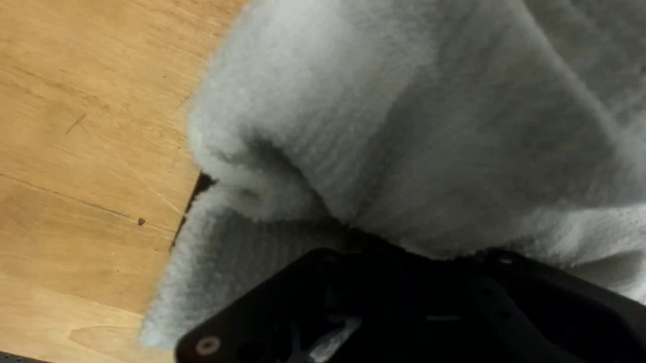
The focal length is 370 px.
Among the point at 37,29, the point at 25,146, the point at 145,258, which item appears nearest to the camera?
the point at 37,29

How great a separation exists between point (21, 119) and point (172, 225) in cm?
11.1

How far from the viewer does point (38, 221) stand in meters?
0.254

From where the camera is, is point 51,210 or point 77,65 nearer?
point 77,65

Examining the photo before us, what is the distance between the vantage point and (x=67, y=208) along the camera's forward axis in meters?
0.253

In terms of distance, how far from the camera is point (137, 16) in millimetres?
216

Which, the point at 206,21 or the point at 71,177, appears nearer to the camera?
the point at 206,21

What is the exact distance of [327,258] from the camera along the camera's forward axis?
116 millimetres

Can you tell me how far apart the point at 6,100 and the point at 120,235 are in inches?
4.21

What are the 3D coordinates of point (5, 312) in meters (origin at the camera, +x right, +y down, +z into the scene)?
(-0.238, 0.096, 0.277)

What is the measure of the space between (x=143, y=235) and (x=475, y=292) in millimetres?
242

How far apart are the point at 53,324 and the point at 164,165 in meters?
0.161

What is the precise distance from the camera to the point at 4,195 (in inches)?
9.68

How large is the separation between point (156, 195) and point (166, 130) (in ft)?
0.156

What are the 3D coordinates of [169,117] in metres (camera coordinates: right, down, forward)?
(-0.100, -0.043, 0.238)

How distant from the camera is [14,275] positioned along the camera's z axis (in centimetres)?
26.7

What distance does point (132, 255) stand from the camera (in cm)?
27.1

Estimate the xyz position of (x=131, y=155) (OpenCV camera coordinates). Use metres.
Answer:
(-0.128, -0.019, 0.245)

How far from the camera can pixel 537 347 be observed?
73 mm

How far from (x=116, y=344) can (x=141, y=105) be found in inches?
7.76

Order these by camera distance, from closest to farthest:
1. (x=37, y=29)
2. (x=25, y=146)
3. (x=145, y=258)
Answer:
(x=37, y=29), (x=25, y=146), (x=145, y=258)

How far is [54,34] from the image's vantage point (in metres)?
0.215
